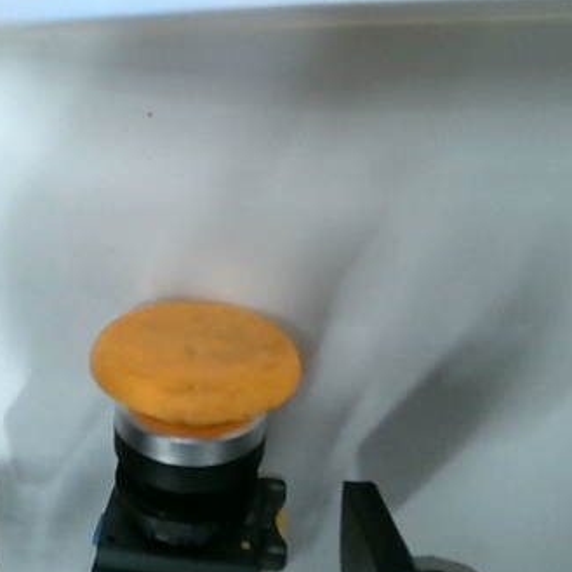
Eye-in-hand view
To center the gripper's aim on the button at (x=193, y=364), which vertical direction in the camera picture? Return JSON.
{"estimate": "up"}
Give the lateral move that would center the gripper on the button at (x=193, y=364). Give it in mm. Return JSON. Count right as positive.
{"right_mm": 6}
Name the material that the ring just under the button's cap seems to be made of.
Shiny silver metal
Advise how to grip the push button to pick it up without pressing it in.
Grip it from the sides around its body below the cap, without pushing down on the top.
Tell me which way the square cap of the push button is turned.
The push button's cap isn't square; it is round and mushroom-shaped.
